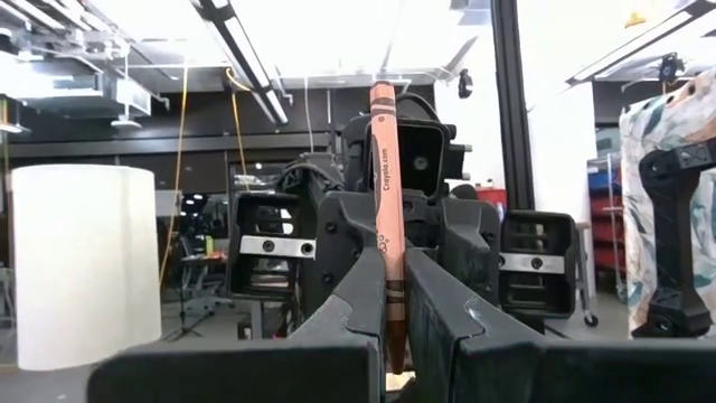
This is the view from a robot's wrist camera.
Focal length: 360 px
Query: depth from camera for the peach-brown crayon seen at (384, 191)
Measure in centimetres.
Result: 11
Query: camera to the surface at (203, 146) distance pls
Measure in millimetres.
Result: 3637
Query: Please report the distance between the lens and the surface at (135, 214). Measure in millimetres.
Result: 460
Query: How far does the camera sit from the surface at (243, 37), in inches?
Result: 81
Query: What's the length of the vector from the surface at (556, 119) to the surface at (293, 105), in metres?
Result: 2.73
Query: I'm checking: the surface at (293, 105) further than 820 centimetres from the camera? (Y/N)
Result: N
